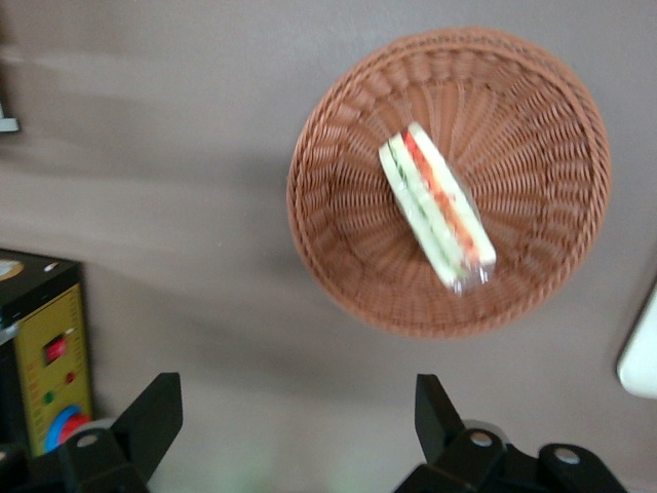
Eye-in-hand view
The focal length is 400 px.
<question>Would you need to subtract from the sandwich's x-coordinate to reach the centre's x?</question>
<answer>yes</answer>
<question>Suppose someone pokes the sandwich so it slides left in the picture; does it go away from the centre or toward the centre of the frame?</question>
<answer>toward the centre</answer>
